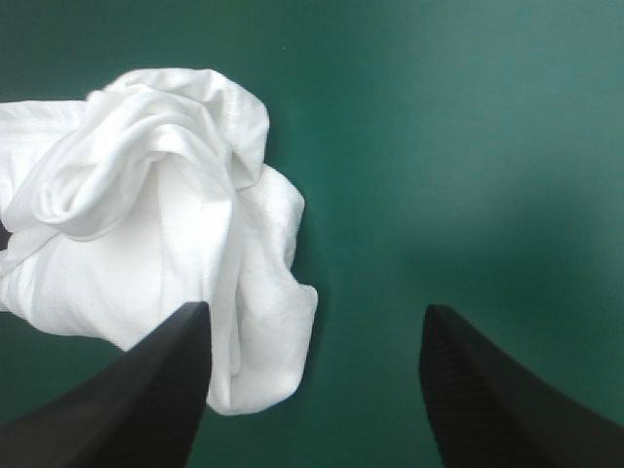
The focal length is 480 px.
**Question:** Estimate how far from the lens pixel [253, 246] is.
**Answer:** 0.203 m

**Question:** camera to the T-shirt at [147, 196] distance pls
**Answer:** 0.196 m

**Question:** From where this photo was taken, how far away is pixel [17, 337]?
**Answer:** 0.322 m

